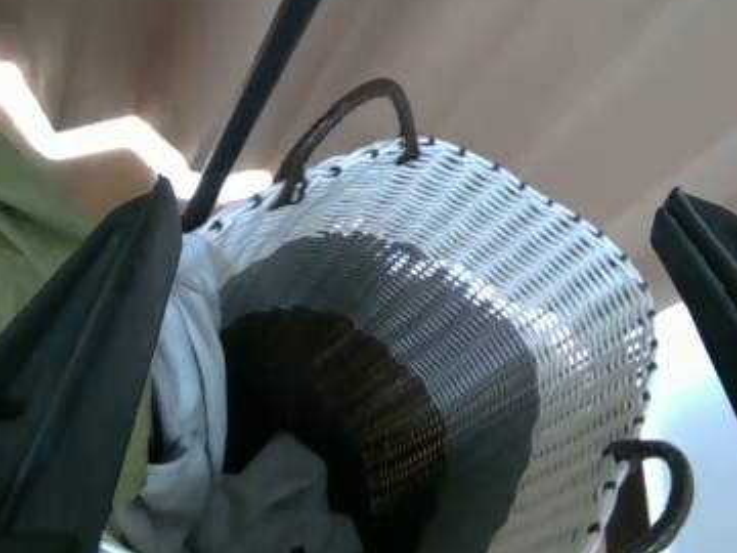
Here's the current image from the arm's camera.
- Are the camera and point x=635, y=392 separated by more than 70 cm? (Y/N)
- N
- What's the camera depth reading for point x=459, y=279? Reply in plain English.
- Roughly 69.5 cm.
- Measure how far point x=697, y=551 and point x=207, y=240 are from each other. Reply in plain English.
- ~79.0 cm
